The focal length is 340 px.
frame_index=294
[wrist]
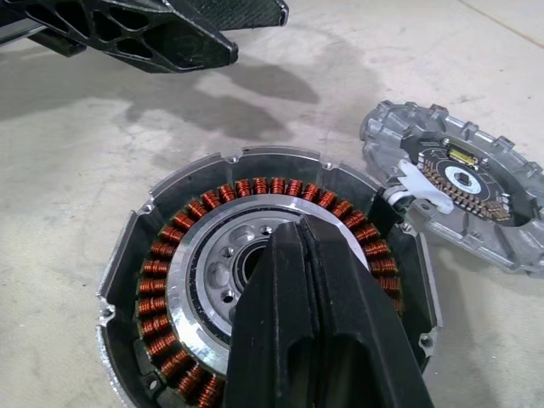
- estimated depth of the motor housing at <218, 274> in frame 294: 10.2 centimeters
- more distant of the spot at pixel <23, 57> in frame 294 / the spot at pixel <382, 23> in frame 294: the spot at pixel <382, 23> in frame 294
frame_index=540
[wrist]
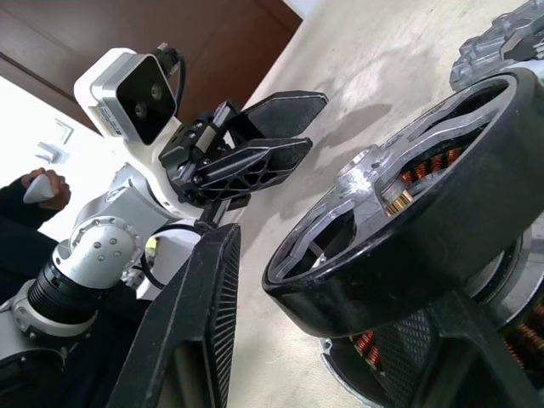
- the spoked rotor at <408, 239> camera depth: 5.9 centimeters
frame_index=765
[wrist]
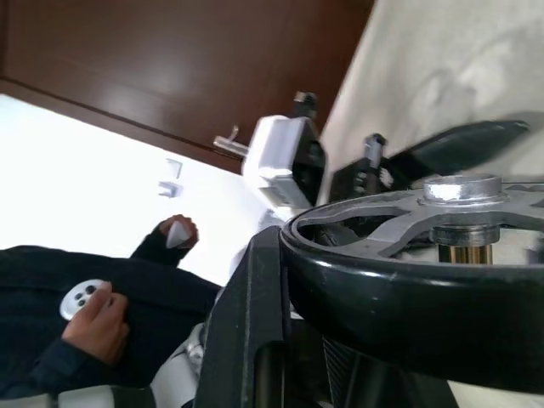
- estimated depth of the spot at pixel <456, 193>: 8.1 centimeters
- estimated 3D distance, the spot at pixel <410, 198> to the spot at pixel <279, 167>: 6.6 centimeters
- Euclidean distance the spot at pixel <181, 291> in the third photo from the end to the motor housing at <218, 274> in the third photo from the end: 1.2 centimeters
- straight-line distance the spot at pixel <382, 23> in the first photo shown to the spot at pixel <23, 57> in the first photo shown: 24.8 centimeters
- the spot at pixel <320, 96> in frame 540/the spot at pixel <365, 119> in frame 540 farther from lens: the spot at pixel <365, 119> in frame 540
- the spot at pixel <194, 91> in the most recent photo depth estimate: 132.4 centimeters
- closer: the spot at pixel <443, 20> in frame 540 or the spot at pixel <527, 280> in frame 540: the spot at pixel <527, 280> in frame 540
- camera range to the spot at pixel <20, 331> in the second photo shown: 25.7 centimeters
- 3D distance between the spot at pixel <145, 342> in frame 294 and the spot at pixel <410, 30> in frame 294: 26.5 centimeters
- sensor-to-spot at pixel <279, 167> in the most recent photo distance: 14.9 centimeters
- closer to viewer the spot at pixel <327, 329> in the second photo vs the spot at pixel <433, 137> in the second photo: the spot at pixel <327, 329> in the second photo
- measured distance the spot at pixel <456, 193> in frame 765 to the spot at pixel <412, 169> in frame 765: 12.7 centimeters
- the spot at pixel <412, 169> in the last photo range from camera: 20.0 centimeters
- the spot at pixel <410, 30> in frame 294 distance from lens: 24.4 centimeters
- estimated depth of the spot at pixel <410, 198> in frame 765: 9.5 centimeters
